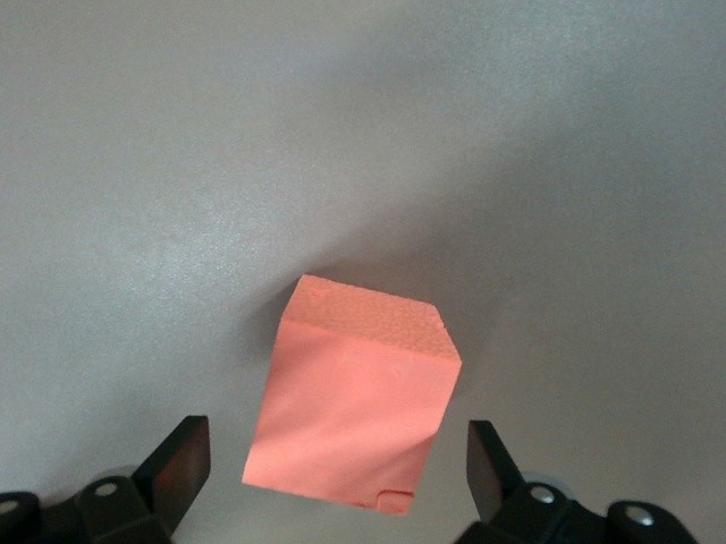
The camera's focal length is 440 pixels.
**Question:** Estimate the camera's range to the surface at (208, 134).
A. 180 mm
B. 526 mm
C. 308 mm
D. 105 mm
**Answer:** A

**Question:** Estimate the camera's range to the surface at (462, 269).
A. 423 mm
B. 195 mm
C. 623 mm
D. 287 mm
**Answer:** B

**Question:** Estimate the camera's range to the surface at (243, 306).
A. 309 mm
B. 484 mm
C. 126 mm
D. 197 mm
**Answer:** D

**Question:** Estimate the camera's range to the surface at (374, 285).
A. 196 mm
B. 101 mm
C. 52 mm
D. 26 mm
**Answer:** A

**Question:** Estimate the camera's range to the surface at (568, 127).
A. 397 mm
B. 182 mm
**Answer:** B

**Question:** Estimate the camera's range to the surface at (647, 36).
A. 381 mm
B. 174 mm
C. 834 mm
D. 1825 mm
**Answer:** B

